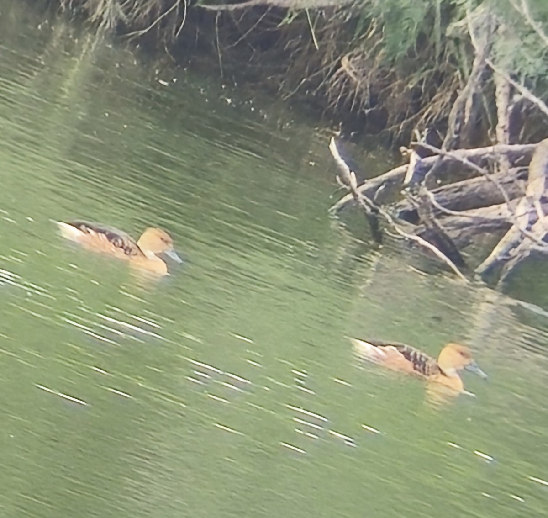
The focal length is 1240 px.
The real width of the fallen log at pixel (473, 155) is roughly 0.04 meters.
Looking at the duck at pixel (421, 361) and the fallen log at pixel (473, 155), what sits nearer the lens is the duck.
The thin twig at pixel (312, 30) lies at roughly 4.59 meters from the camera.
